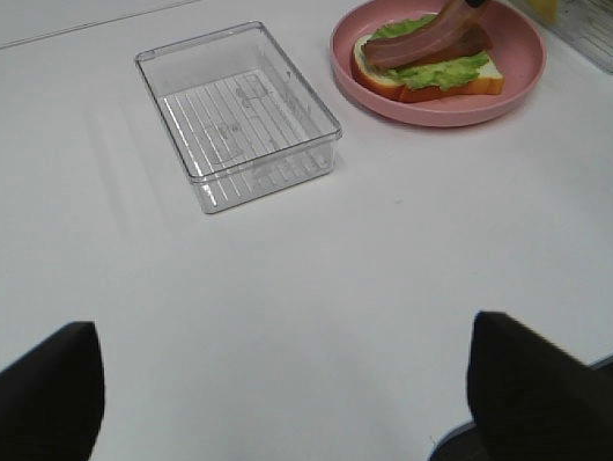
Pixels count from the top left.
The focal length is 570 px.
<question>Is the surface at (577,191) further back in the scene than the surface at (170,71)?
[a] No [b] Yes</question>
<answer>a</answer>
<question>Is the surface at (234,15) further back in the scene than the surface at (590,175)?
[a] No [b] Yes</question>
<answer>b</answer>
<question>Is the surface at (135,153) further back in the scene than the surface at (2,336)?
[a] Yes [b] No</question>
<answer>a</answer>
<question>How far away does the surface at (30,244) sit from the point where this was shot?
[a] 69.0 in [b] 135.7 in [c] 17.8 in [d] 35.1 in</question>
<answer>c</answer>
<question>distance the surface at (234,15) and the surface at (30,244)
[a] 9.1 in [b] 14.5 in [c] 5.7 in</question>
<answer>b</answer>
<question>Any idea how far the surface at (2,336) is from the surface at (590,175)?
[a] 10.2 in [b] 18.9 in</question>
<answer>b</answer>
<question>Please give distance of the surface at (577,191) from the surface at (170,71).
[a] 15.3 in [b] 8.7 in</question>
<answer>a</answer>
